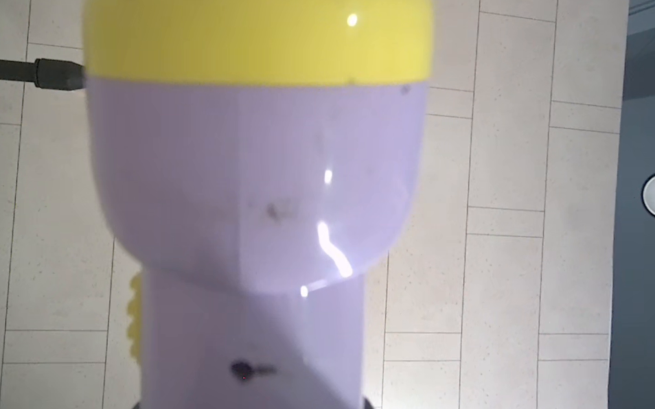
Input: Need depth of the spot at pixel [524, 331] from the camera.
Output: about 77.1 centimeters
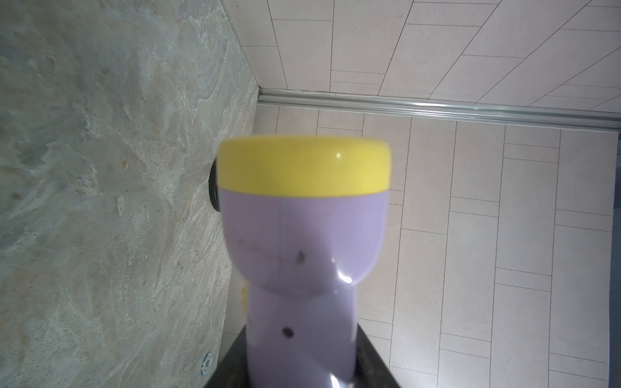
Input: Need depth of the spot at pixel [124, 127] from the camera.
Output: about 22.5 centimeters
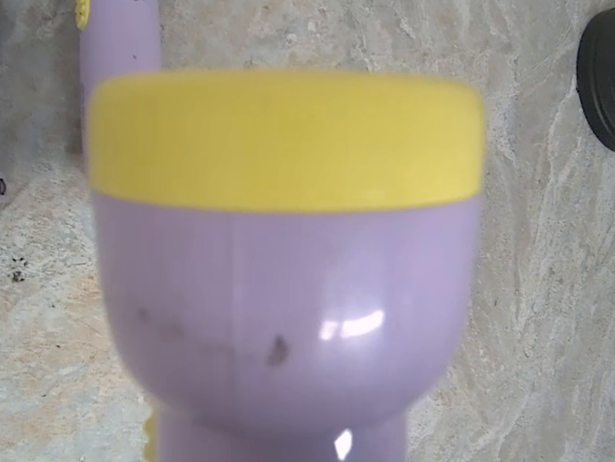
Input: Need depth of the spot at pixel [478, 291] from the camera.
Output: about 35.6 centimeters
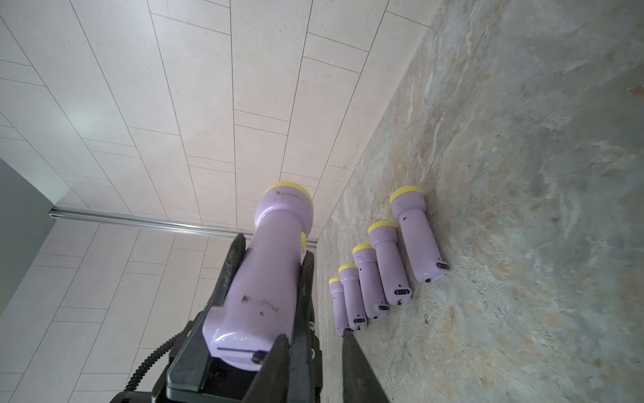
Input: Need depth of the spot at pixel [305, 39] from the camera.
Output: about 40.5 centimeters
